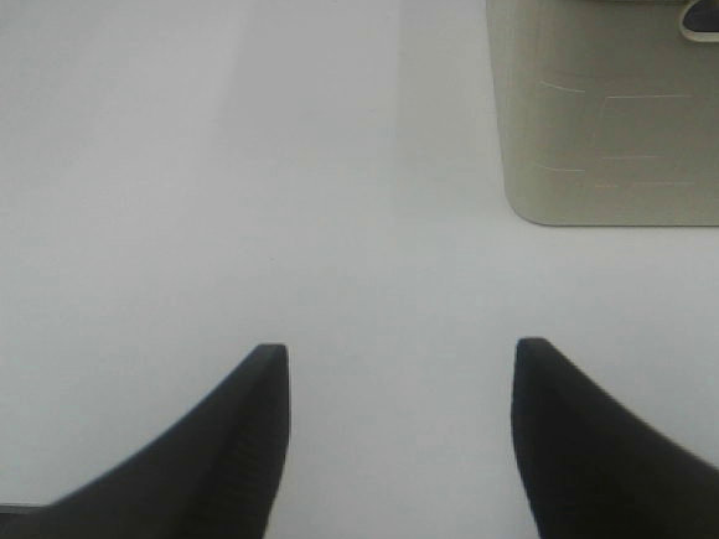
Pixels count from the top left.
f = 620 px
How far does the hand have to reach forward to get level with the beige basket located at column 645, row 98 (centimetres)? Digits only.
25.5
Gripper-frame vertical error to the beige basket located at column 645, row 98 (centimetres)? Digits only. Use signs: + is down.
-1.3
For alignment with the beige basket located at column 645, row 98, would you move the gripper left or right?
right
